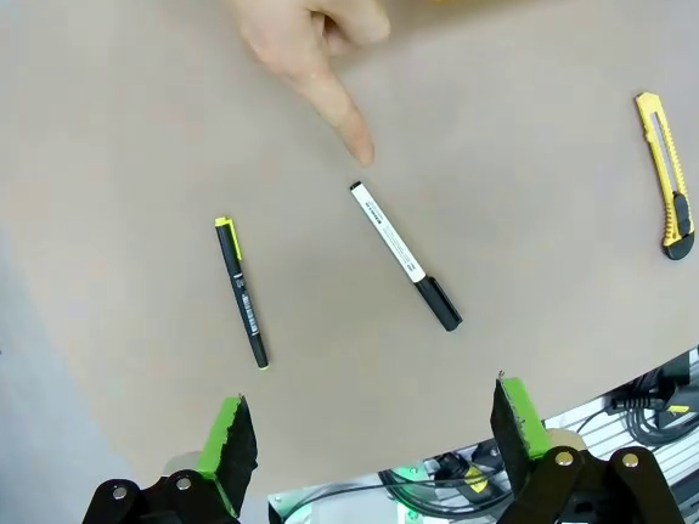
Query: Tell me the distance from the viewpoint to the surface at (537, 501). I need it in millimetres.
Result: roughly 75 mm
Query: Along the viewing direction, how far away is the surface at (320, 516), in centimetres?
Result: roughly 53.8 cm
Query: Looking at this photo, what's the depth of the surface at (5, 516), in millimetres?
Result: roughly 1660 mm
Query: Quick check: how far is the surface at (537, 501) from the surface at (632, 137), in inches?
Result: roughly 12.8 in
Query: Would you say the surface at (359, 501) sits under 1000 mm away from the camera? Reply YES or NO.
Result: YES
